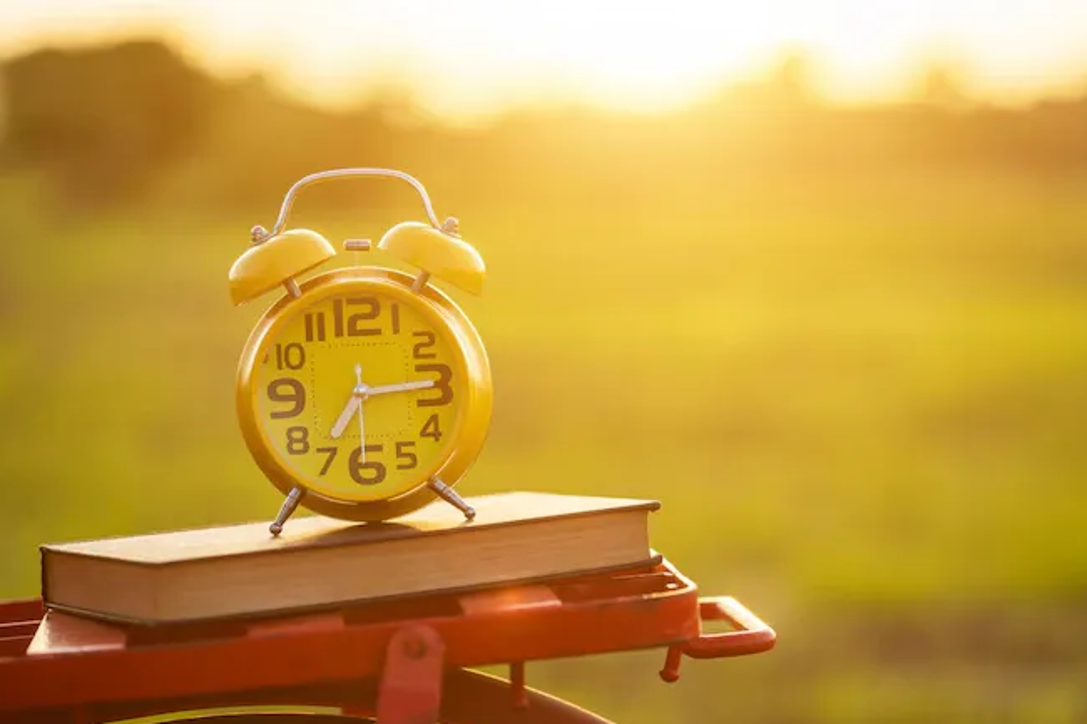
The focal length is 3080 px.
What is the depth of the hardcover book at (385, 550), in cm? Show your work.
Edge pixels: (43, 593), (650, 523)
Actual span ≈ 25.0 cm
Span in pixels = √((650 - 43)² + (593 - 523)²) = 611 px
Distance = focal length · actual span / span in pixels = 3080 · 25.0 / 611 = 126.0 cm
